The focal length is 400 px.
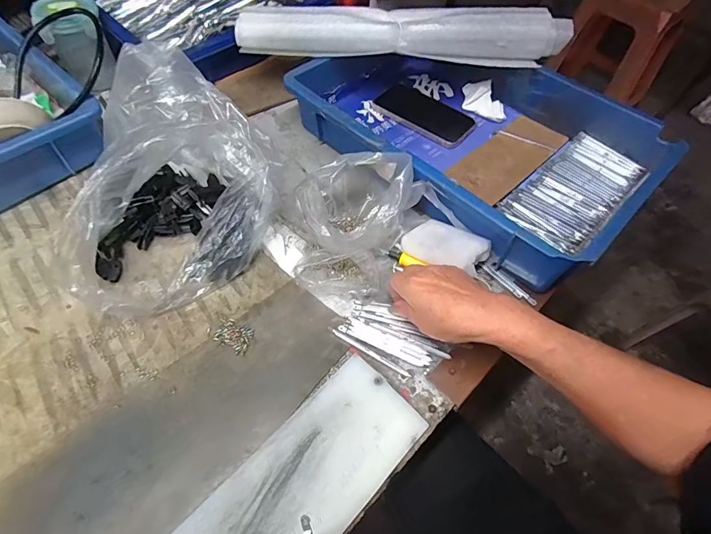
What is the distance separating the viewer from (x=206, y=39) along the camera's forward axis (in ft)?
1.825

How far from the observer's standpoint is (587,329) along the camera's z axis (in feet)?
3.592

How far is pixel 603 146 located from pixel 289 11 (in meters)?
0.452

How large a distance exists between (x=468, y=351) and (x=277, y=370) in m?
0.187

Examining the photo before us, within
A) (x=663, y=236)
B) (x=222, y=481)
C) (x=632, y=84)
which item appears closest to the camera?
(x=222, y=481)

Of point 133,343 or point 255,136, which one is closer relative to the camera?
point 133,343

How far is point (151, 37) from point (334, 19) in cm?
26.2

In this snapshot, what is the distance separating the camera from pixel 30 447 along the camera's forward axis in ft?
1.098

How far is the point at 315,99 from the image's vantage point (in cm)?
49.2

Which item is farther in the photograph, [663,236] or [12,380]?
[663,236]

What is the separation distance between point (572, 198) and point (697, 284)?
3.114 feet

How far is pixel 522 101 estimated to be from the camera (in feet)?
1.890

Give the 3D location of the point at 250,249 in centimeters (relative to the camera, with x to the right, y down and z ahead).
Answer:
(-11.1, -1.8, 41.8)

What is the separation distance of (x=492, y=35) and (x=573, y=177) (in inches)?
8.20

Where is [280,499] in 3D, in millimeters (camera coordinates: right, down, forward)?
(-60, 183, 313)

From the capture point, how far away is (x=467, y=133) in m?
0.571

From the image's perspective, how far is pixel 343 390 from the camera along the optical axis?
1.184 feet

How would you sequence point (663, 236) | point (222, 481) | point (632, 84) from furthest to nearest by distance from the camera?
point (632, 84)
point (663, 236)
point (222, 481)

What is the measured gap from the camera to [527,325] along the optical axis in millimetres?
323

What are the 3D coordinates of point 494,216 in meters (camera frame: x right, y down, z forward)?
(0.138, -0.050, 0.394)

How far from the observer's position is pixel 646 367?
0.308 metres

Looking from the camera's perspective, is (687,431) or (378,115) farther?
(378,115)

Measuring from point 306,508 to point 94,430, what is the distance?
7.67 inches
